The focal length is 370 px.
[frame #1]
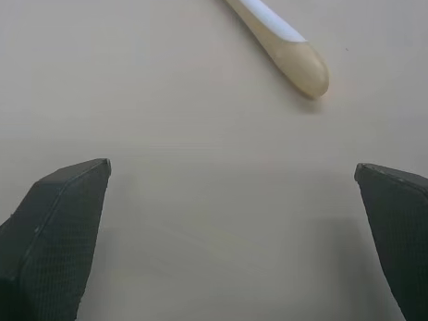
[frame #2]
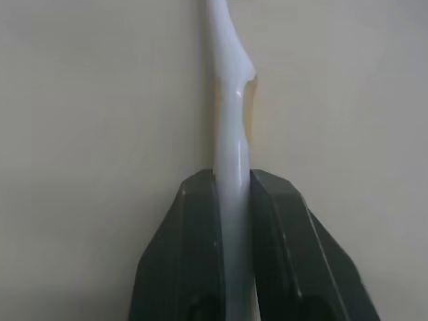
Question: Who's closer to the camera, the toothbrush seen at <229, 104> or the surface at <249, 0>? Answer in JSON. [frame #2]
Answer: {"estimate": "toothbrush seen at <229, 104>"}

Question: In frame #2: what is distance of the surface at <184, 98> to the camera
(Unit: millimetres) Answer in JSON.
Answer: {"estimate_mm": 111}

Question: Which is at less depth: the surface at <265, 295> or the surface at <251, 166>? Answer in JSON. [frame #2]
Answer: {"estimate": "surface at <265, 295>"}

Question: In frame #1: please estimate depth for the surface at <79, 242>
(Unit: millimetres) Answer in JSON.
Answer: {"estimate_mm": 77}

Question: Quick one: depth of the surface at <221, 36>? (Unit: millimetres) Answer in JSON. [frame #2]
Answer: {"estimate_mm": 101}

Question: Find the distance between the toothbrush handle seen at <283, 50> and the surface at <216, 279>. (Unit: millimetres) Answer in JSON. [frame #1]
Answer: {"estimate_mm": 85}

